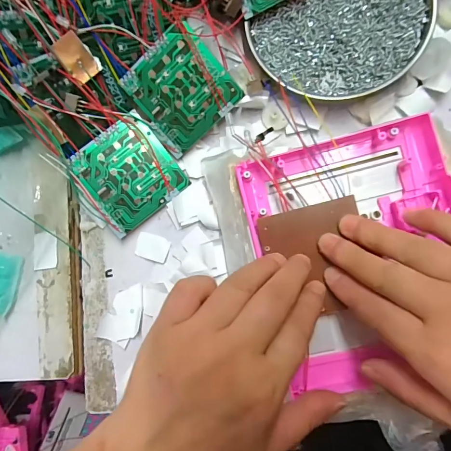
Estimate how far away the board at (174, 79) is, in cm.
26.7
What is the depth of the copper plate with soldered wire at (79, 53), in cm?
25.1
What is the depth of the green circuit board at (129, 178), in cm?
27.8
